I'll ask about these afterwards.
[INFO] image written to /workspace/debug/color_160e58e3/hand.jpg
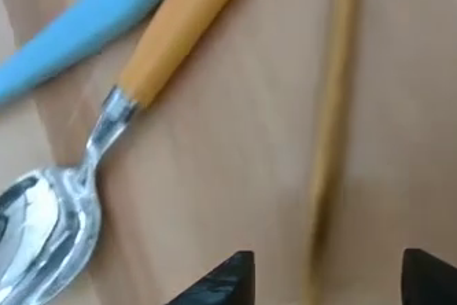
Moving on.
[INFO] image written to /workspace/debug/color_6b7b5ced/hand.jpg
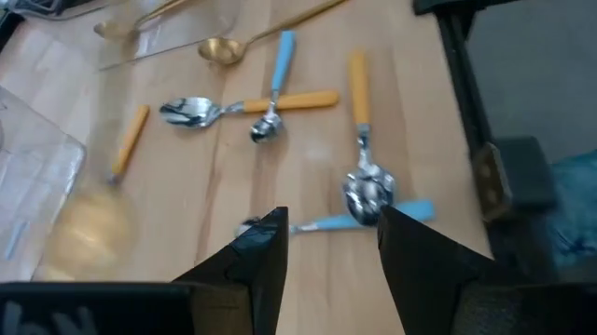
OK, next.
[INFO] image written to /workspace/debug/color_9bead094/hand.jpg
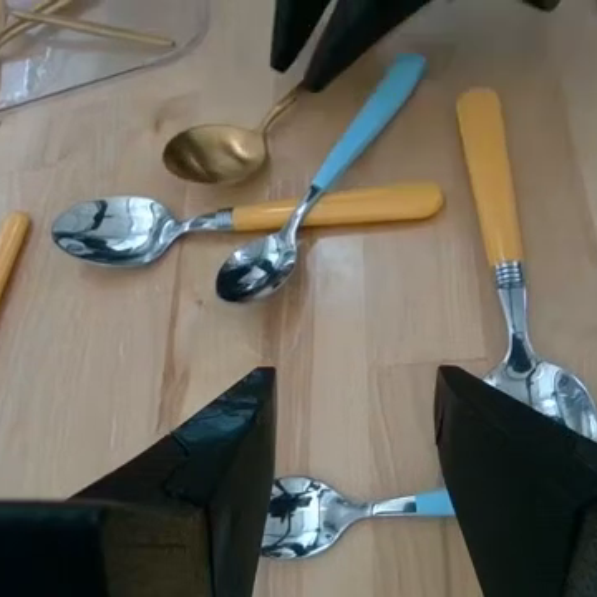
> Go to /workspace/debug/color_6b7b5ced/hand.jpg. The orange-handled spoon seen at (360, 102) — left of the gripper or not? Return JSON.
{"result": false}
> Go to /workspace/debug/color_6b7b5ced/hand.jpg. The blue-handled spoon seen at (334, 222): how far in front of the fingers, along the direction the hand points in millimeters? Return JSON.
{"result_mm": 113}
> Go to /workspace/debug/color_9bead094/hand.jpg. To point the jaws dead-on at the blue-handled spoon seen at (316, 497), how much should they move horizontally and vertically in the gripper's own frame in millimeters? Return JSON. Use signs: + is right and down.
{"right_mm": -5, "down_mm": 79}
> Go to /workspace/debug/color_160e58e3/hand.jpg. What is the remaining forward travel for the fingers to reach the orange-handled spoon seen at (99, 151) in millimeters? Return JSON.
{"result_mm": 44}
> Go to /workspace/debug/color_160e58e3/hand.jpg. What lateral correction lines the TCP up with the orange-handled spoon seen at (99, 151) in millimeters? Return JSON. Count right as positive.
{"right_mm": -69}
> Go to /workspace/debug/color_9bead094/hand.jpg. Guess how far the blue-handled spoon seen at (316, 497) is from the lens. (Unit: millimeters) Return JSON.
{"result_mm": 198}
